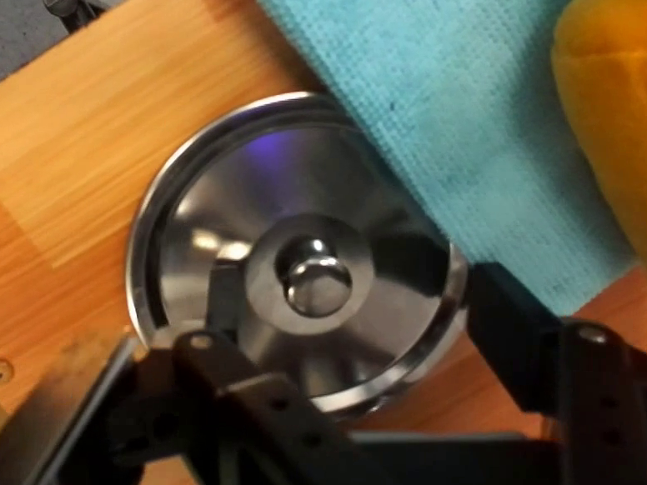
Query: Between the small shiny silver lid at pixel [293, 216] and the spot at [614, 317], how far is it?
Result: ~10.7 cm.
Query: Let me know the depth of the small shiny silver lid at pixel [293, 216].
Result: ~16.6 cm.
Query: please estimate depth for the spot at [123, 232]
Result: ~15.9 cm.
